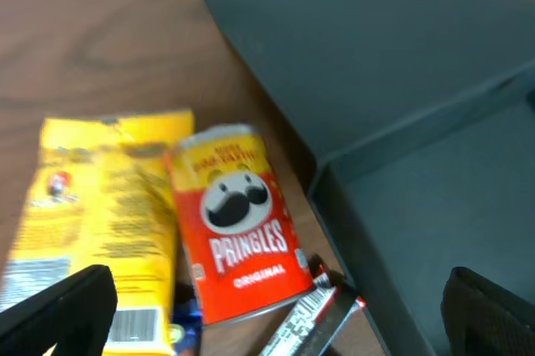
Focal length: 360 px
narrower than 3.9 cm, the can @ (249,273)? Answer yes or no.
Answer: no
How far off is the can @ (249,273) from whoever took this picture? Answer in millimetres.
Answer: 183
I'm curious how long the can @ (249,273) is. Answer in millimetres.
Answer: 103
